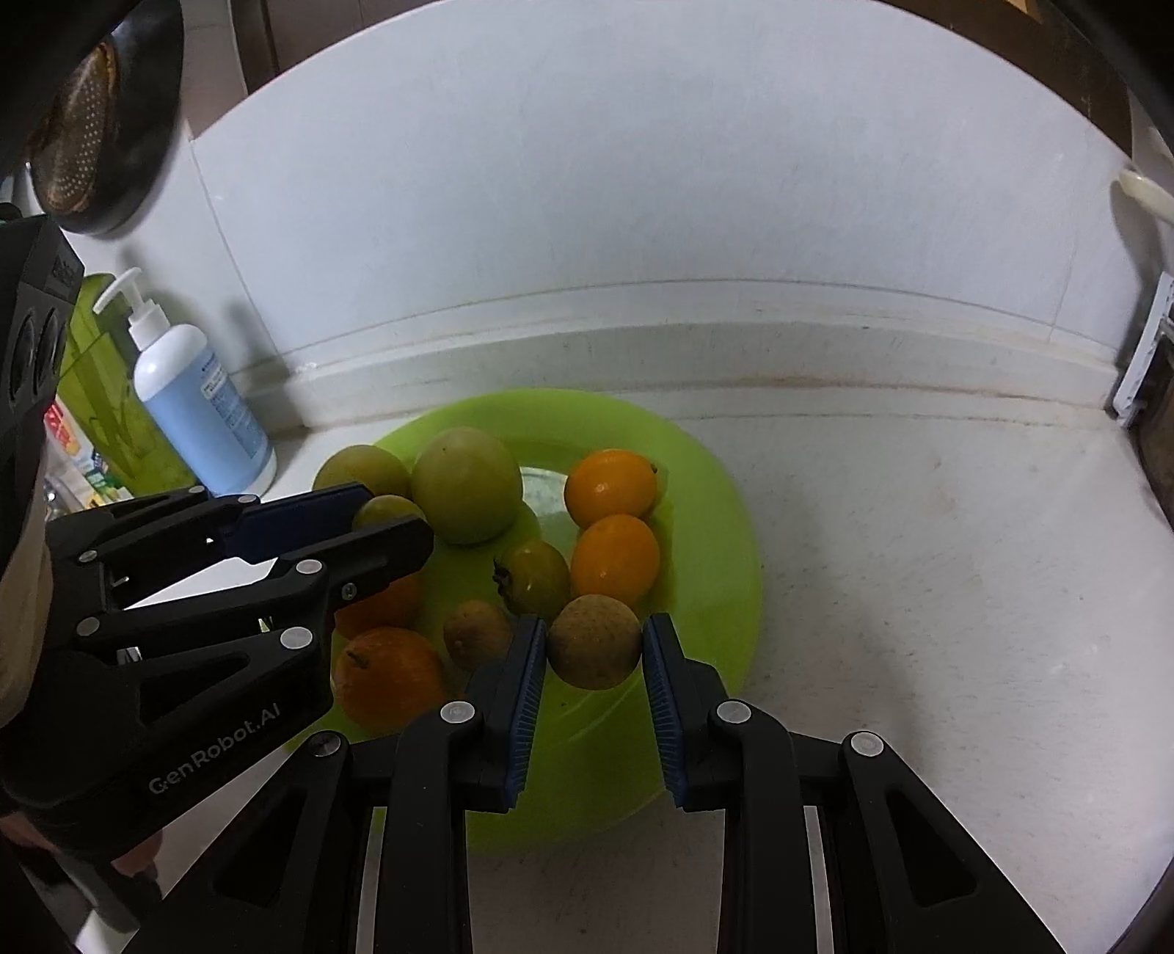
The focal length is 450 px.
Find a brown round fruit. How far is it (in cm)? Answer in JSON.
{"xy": [593, 641], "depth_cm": 10.9}
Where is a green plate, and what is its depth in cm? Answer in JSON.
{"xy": [593, 759], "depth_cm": 12.7}
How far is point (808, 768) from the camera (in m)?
0.064
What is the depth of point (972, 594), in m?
0.151
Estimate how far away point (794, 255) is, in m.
0.206
